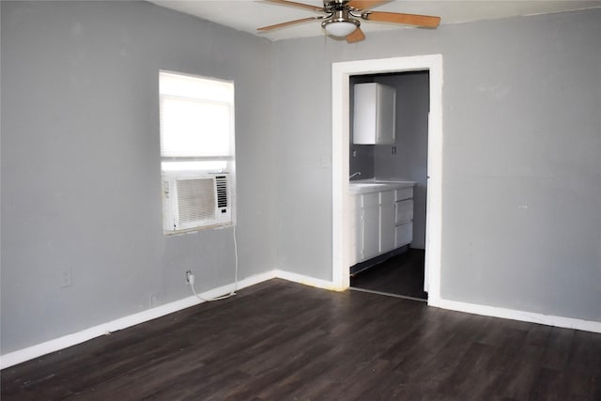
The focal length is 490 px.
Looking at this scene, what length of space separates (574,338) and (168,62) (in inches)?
140

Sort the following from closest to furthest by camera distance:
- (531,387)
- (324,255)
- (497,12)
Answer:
(531,387), (497,12), (324,255)

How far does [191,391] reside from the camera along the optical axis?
8.70 ft

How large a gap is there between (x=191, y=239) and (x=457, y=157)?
88.9 inches

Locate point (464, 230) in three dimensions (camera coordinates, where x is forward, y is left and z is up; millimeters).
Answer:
(3967, -1323, -243)

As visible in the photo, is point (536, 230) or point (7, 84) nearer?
point (7, 84)

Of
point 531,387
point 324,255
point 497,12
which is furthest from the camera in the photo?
point 324,255

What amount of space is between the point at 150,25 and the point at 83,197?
4.47 ft

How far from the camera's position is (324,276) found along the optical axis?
4676 millimetres

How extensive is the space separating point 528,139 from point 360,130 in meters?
2.24

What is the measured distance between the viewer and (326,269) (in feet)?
15.3

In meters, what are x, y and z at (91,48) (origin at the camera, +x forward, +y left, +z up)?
(3.23, 1.37, 1.00)

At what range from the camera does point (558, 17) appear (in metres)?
3.52

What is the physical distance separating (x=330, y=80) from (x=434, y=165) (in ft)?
4.11

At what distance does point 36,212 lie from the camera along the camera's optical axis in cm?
297

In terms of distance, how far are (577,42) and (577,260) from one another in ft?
5.10

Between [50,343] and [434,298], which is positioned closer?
[50,343]

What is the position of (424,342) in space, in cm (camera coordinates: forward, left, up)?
(332, -84, -96)

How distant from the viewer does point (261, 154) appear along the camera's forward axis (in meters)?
4.74

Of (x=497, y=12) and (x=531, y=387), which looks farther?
(x=497, y=12)

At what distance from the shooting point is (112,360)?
3.02 meters

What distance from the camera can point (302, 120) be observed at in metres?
4.70

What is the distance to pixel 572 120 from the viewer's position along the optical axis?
3.52 metres
